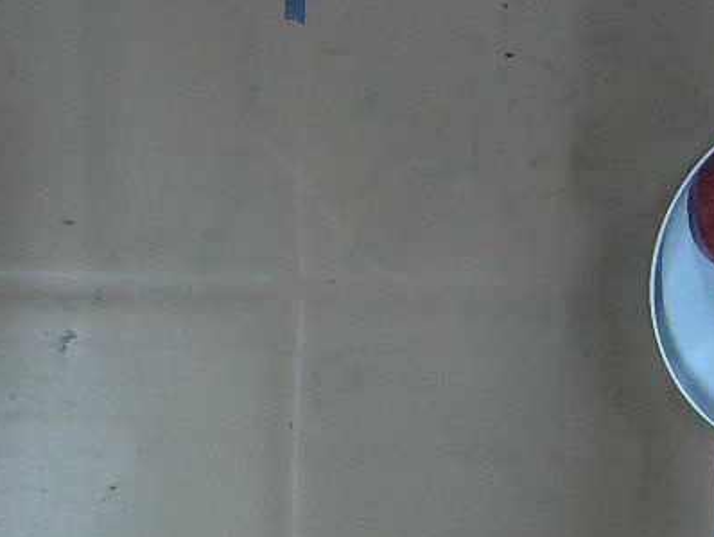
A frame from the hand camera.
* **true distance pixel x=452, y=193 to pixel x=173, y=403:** 17.9 centimeters.
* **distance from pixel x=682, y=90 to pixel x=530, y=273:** 11.7 centimeters.
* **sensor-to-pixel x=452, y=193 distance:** 43.1 centimeters.
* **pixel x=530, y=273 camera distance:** 43.6 centimeters.
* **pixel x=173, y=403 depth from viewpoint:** 42.4 centimeters.
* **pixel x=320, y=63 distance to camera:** 42.3 centimeters.
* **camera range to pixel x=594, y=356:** 44.1 centimeters.
